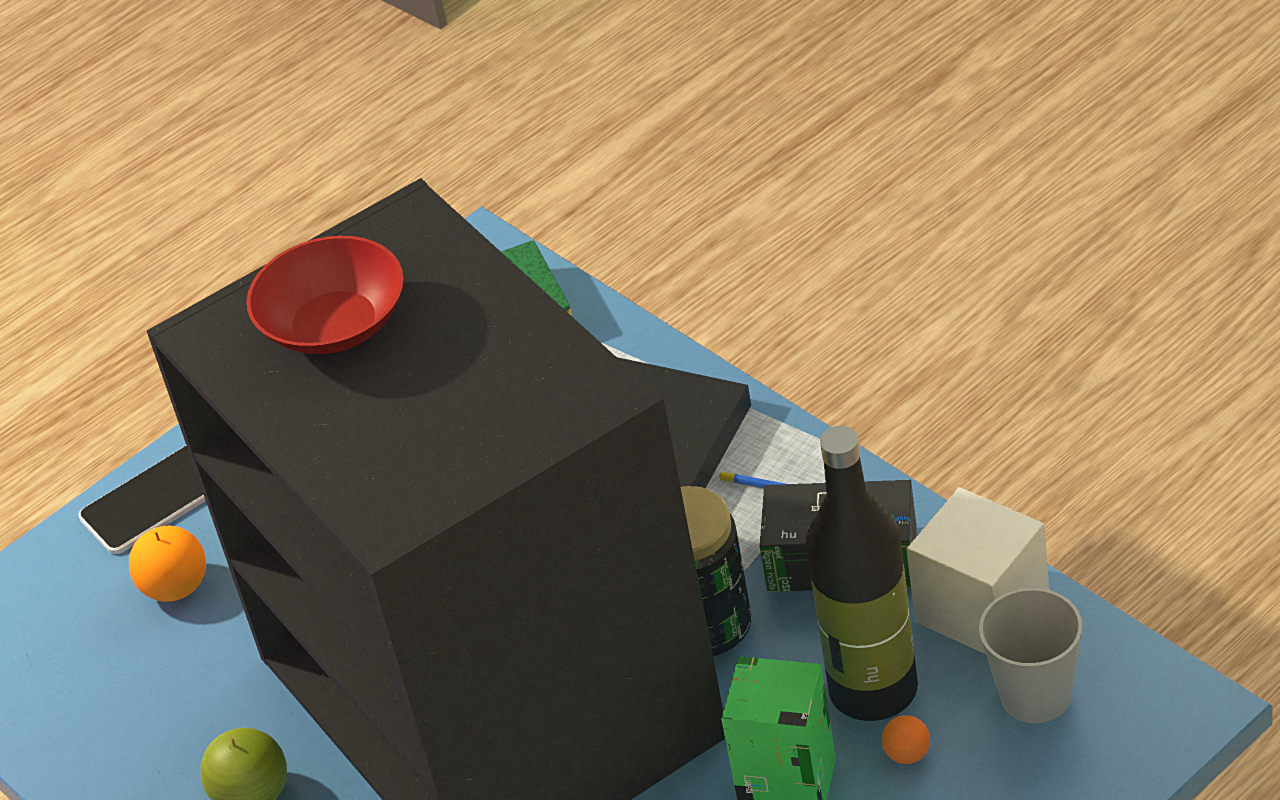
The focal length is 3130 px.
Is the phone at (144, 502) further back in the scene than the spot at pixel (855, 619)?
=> Yes.
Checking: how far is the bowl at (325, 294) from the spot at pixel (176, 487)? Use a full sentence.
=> Measured in 3D, the distance from the bowl at (325, 294) to the spot at pixel (176, 487) is 0.51 m.
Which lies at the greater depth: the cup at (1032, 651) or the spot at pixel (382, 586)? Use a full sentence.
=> Given the cup at (1032, 651) and the spot at pixel (382, 586), the farther one from the lens is the cup at (1032, 651).
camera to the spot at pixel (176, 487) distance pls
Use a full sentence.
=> From where the picture was taken, the spot at pixel (176, 487) is about 2.92 m away.
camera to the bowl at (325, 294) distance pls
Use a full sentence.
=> The camera sees the bowl at (325, 294) at a depth of 2.47 m.
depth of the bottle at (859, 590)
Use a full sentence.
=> From the lens, the bottle at (859, 590) is about 2.50 m away.
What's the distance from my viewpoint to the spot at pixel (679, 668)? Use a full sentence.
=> The spot at pixel (679, 668) lies at roughly 2.54 m from the camera.
